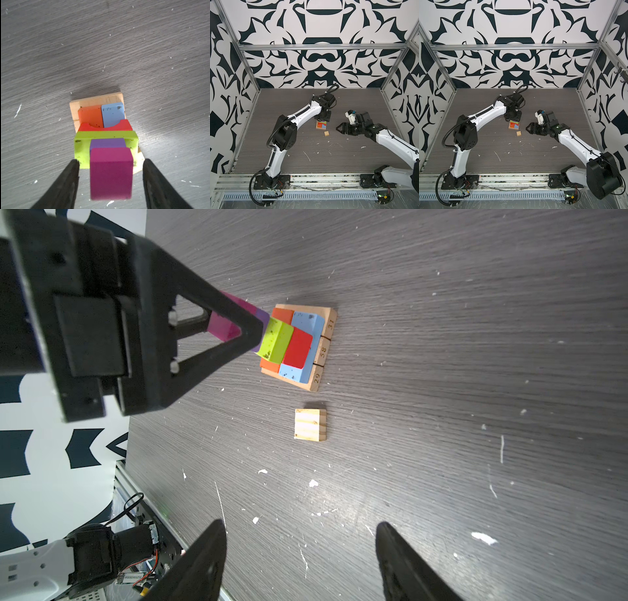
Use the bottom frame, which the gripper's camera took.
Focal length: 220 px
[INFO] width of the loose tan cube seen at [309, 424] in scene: 3.3cm
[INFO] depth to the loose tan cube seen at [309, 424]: 21.6cm
